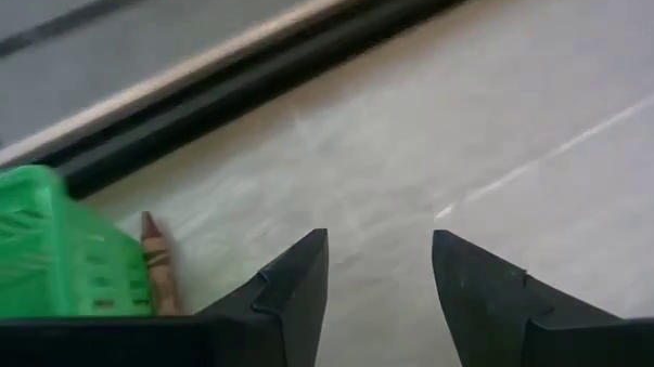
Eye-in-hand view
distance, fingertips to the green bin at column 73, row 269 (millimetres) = 90
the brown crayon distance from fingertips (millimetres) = 103
